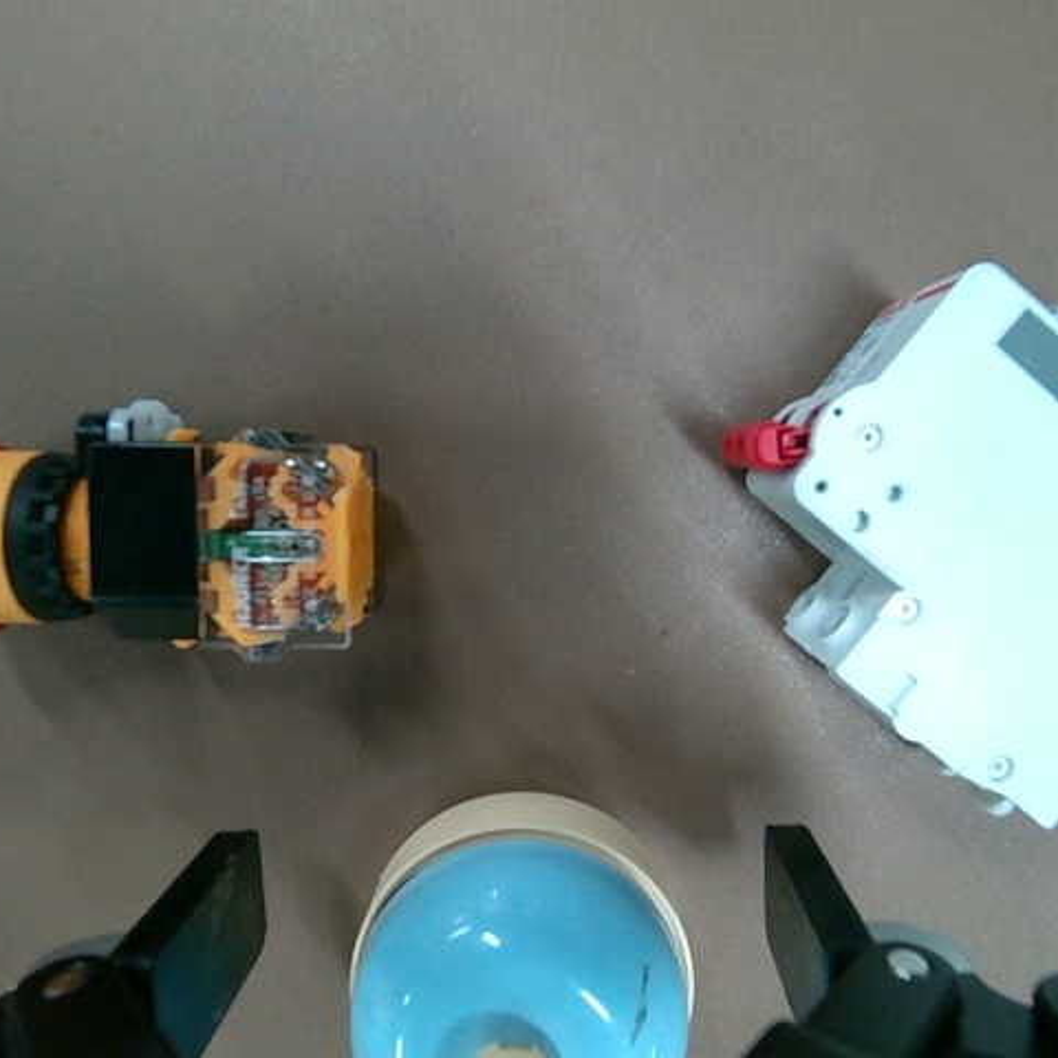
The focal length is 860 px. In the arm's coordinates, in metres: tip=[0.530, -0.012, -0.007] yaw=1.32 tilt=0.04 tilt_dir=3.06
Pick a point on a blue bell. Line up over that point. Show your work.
Blue bell: pixel (523, 946)
Going straight down, the gripper lands at: (513, 842)
Error right in the image ≈ 0.004 m
Error up in the image ≈ -0.003 m
Image right, in the arm's axes = (cos(yaw), sin(yaw)) = (cos(1.32), sin(1.32)) = (0.248, 0.969)
Image up, in the arm's axes = (-sin(yaw), cos(yaw)) = (-0.969, 0.248)
Move = error right × image right + error up × image up = 0.004 × (0.248, 0.969) + (-0.003) × (-0.969, 0.248) = (0.004, 0.003) m
Target = tip + move = (0.530, -0.012) + (0.004, 0.003) = (0.534, -0.009) m
Length of the move = √(0.004² + 0.003²) = 0.005 m
Lined up to begin with (within 0.02 m)? 0.005 < 0.02, so yes
